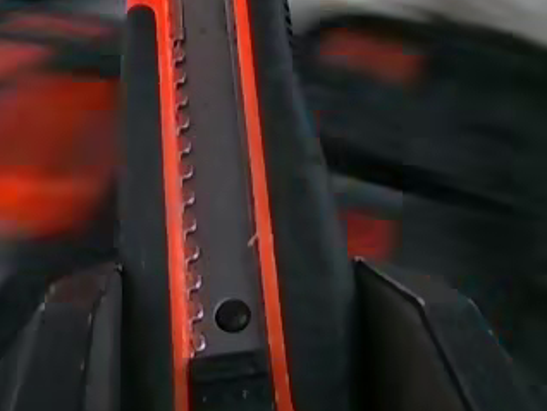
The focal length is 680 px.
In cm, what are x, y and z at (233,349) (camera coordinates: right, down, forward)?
(-0.5, 2.0, 9.1)

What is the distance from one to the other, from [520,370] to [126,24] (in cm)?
9.7

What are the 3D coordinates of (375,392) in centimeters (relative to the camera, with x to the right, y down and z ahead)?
(1.3, 2.4, 8.8)

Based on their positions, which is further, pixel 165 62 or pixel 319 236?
pixel 165 62

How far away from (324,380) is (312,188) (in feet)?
0.102

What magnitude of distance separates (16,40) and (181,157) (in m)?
0.206

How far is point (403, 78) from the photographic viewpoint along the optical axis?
0.946 ft

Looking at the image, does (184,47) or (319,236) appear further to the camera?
(184,47)

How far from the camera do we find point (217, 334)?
0.093 m

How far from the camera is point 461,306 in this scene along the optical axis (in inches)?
3.10

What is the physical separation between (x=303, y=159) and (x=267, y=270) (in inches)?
0.82

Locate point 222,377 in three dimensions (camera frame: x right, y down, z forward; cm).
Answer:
(-0.7, 2.3, 8.8)

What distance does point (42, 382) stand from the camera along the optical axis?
65 mm

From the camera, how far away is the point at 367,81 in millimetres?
285

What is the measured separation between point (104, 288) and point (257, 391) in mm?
24

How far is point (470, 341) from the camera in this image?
73mm

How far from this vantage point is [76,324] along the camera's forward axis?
0.075 meters

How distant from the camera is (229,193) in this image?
10.7 centimetres

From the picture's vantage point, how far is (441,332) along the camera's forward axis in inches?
2.91
